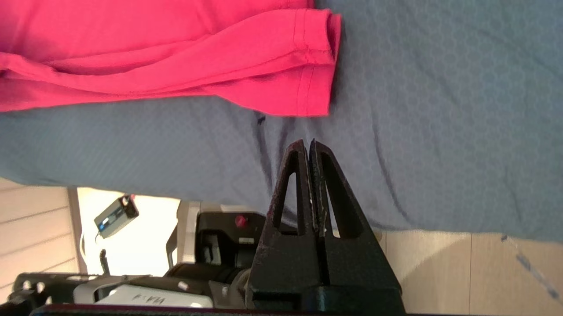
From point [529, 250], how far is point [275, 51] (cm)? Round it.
They're about 77 centimetres apart.
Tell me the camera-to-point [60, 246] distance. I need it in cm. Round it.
Around 126 centimetres.
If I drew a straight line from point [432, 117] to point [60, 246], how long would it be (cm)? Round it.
The distance is about 158 centimetres.
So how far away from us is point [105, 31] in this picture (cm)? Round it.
The camera is 29 centimetres from point [105, 31].
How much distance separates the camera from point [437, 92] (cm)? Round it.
That's 18 centimetres.
